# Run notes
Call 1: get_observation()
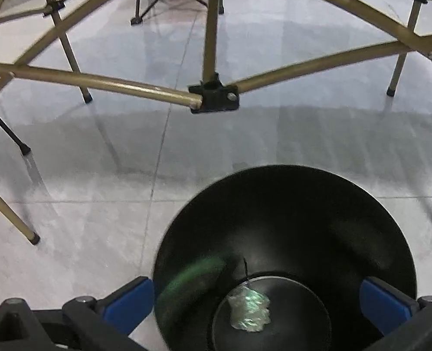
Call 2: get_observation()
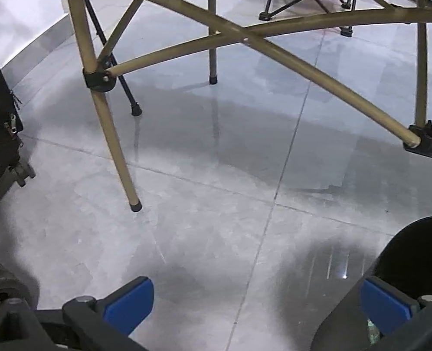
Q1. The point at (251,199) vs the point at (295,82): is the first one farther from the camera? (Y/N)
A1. N

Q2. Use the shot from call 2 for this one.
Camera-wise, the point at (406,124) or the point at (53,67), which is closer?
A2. The point at (406,124), it seems.

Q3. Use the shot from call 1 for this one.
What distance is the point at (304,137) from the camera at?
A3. It's 68.0 cm away.

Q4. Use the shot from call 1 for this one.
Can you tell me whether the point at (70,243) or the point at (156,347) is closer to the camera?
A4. The point at (156,347), I think.

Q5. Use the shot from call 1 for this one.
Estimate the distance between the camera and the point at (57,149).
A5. It's roughly 74.4 cm from the lens.

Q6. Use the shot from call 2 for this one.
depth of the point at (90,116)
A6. 80.2 cm or so.

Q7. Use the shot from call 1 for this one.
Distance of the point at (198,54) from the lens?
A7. It's 91.7 cm away.

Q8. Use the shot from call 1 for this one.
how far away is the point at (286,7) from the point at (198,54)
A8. Estimated: 44.9 cm.

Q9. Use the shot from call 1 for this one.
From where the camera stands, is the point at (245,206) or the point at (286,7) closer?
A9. The point at (245,206) sits closer.

